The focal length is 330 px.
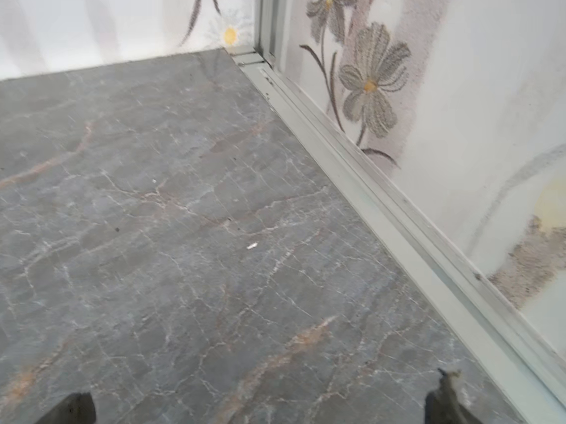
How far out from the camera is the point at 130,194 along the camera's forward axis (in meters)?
0.266

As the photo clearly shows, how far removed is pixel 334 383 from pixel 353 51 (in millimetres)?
318

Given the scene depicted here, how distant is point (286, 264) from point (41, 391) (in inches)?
6.34

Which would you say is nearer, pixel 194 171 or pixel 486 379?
pixel 486 379

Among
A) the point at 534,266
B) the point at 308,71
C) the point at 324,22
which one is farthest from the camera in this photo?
the point at 308,71

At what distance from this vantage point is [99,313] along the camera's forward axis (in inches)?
7.83

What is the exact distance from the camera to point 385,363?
8.00 inches

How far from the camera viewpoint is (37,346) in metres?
0.182

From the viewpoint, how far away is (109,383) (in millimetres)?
175

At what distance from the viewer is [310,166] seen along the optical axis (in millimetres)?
314

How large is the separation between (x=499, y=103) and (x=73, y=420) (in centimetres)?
30.4

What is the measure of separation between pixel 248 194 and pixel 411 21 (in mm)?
200

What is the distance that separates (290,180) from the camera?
299 millimetres

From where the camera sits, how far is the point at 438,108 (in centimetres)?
30.6

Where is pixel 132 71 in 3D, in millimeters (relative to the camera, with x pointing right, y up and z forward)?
(-181, 157, 393)

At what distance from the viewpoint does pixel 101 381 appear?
17.5 cm

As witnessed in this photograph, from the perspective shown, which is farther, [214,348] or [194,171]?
[194,171]

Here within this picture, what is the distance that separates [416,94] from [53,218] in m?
0.323

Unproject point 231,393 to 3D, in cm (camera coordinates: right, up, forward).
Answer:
(-2.9, -9.4, 18.1)

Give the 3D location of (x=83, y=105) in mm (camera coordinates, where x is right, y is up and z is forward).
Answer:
(-210, 105, 339)

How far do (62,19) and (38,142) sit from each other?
0.184 meters

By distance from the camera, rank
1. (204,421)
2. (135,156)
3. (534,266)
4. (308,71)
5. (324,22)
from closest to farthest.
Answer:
(204,421) → (534,266) → (135,156) → (324,22) → (308,71)

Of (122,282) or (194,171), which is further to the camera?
(194,171)
